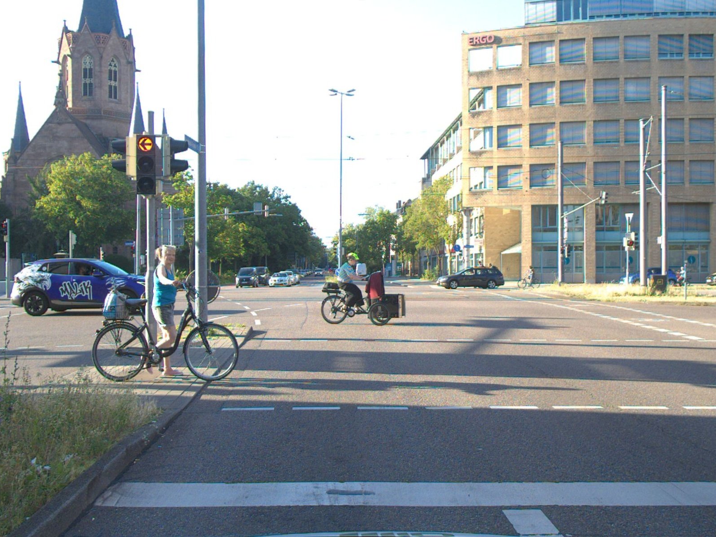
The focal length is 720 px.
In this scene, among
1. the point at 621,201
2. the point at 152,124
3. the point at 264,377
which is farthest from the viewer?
the point at 621,201

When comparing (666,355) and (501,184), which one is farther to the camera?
(501,184)

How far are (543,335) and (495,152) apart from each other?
2123 inches

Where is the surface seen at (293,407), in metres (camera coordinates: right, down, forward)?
(-0.68, 1.39, 7.58)

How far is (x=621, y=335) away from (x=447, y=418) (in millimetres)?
8512

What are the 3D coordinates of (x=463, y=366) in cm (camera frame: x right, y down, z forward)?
(153, 135, 1044)

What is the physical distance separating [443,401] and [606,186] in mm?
60406

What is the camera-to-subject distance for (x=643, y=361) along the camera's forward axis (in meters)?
11.0

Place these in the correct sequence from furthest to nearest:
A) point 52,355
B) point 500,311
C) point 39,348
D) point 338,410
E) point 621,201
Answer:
point 621,201, point 500,311, point 39,348, point 52,355, point 338,410

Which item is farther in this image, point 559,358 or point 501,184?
point 501,184

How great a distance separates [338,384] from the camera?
8936 mm

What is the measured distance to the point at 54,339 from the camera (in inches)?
592

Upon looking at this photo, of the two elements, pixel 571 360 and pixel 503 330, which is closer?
pixel 571 360

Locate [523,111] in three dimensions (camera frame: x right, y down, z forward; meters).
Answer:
(15.07, -13.58, 65.53)

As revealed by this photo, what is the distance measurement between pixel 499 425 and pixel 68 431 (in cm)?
382

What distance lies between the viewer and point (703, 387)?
885cm

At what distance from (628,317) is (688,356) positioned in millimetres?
7030

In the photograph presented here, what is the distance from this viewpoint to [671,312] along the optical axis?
20.5 meters

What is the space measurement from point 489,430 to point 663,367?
5014 millimetres

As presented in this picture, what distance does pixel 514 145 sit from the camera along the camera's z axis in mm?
66091

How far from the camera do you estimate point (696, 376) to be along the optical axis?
9.67 metres

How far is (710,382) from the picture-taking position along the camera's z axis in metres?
9.27

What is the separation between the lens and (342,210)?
184 feet
